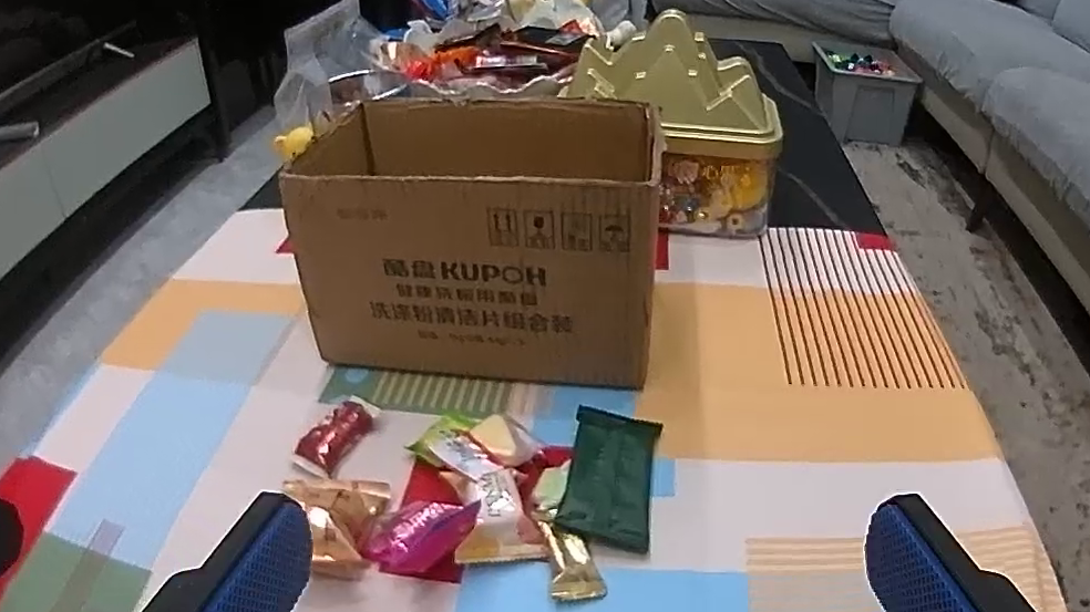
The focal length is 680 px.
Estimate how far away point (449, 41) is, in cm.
80.2
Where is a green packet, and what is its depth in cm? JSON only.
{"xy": [607, 504], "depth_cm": 36.3}
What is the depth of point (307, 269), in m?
0.42
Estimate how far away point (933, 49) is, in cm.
147.1
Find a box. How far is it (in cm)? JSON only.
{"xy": [465, 239], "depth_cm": 39.5}
